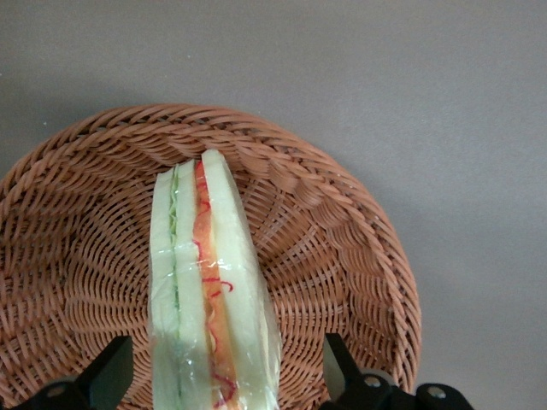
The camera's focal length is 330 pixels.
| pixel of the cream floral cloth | no cream floral cloth in this image |
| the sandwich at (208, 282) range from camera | 16.0 cm |
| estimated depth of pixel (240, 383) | 13.8 cm |
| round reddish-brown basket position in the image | (342, 213) |
